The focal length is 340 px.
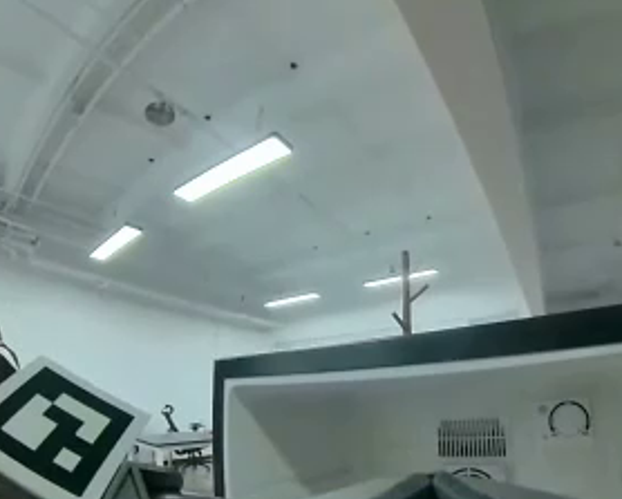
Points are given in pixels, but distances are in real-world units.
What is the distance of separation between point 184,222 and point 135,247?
50.28 inches

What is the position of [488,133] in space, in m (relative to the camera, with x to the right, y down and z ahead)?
(0.653, -0.481, 1.179)

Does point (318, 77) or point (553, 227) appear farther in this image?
point (553, 227)

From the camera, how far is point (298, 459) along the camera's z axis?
36.0 centimetres

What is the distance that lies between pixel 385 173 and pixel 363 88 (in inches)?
45.61

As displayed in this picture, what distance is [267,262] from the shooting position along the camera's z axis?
5.928 m

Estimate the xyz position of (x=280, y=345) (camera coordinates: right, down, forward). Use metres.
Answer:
(-0.646, 1.859, 6.699)

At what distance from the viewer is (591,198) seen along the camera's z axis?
3105mm

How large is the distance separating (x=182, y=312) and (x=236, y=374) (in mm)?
6207

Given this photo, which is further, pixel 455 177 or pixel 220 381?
pixel 455 177

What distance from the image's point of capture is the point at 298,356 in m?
0.278

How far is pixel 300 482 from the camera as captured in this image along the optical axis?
1.150 ft

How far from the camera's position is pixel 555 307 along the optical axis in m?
5.005

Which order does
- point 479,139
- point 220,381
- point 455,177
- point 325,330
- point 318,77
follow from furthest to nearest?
point 325,330 > point 455,177 > point 318,77 > point 479,139 > point 220,381

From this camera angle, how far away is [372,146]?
3412 millimetres

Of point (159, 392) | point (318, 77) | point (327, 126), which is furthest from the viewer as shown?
point (159, 392)

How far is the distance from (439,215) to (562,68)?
2.554 metres

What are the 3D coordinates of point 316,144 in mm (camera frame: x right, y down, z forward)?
(28, -1045, 3468)

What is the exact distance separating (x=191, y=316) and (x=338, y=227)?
317.5cm

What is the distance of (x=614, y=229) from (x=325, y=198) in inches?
155.66

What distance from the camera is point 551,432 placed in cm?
26.0

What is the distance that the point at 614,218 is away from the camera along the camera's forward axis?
10.680 ft

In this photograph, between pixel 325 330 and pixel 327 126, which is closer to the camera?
pixel 327 126
